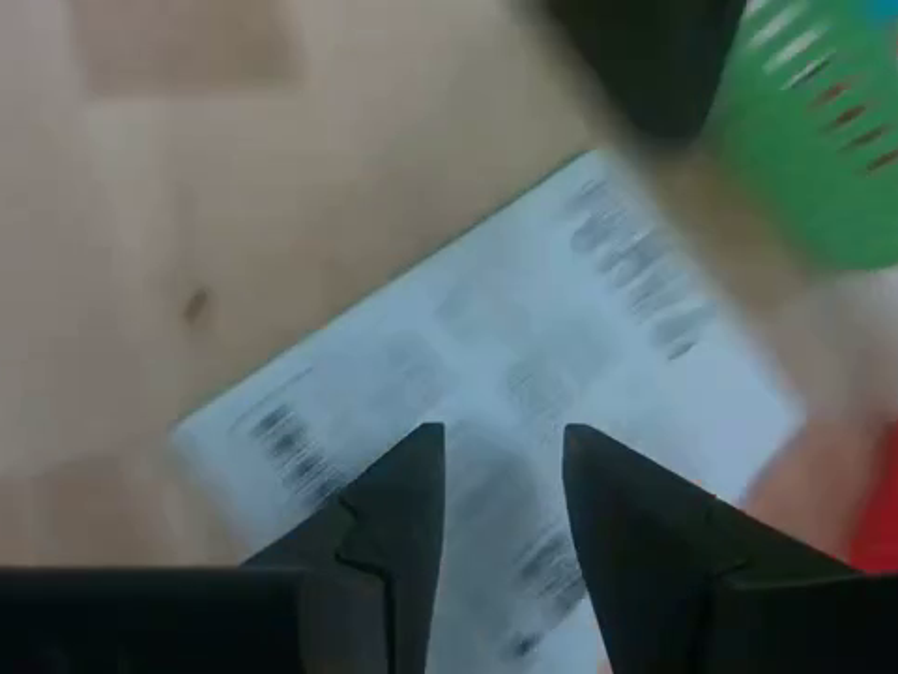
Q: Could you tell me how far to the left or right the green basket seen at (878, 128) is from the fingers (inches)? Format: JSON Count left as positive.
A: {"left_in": -3.6}
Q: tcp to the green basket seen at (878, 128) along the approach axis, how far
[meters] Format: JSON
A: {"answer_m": 0.055}
